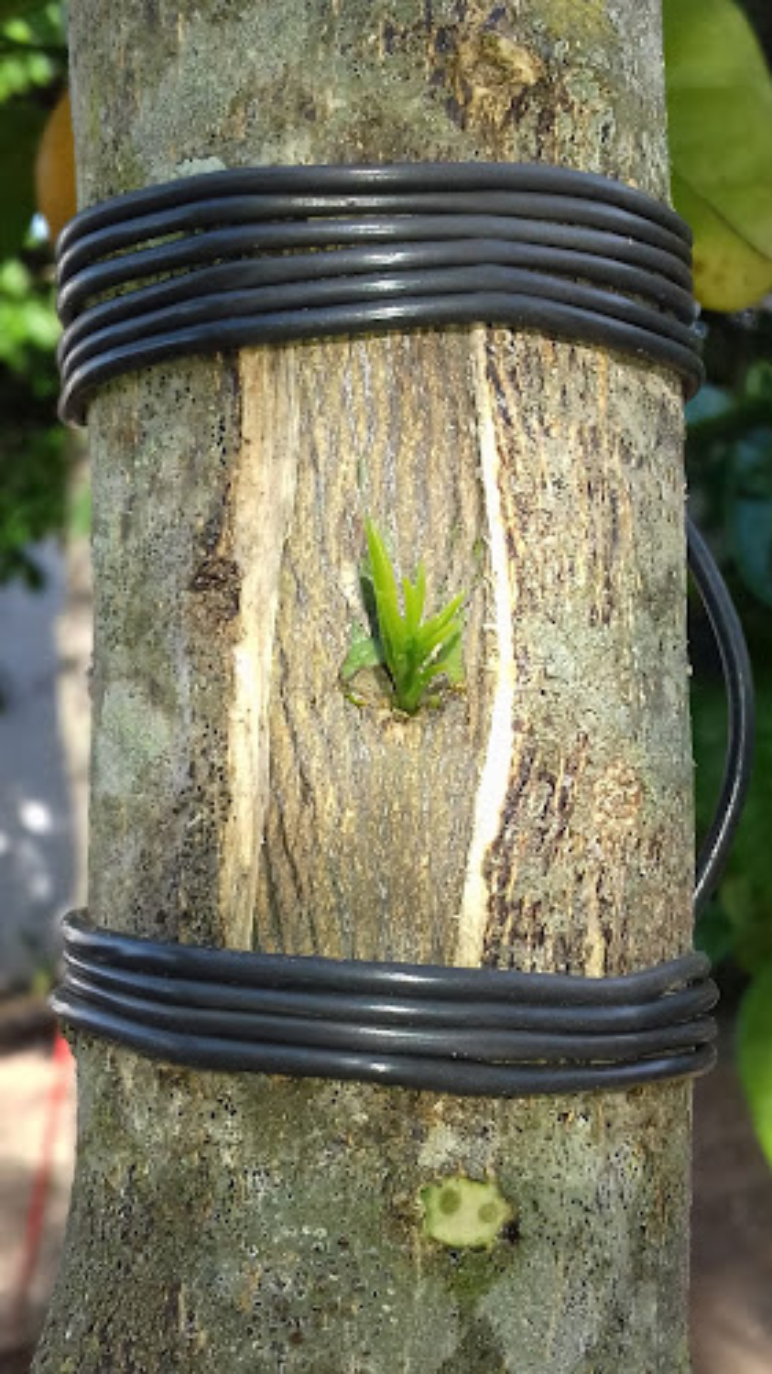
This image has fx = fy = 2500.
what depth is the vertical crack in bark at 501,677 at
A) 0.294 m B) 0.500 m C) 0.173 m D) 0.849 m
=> A
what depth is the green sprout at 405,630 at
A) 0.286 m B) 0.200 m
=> A
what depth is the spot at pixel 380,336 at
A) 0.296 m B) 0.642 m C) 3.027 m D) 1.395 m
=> A
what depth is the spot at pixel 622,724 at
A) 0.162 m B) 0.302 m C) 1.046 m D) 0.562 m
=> B
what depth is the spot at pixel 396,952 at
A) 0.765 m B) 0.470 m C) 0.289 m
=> C
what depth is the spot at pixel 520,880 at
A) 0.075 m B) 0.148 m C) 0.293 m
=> C
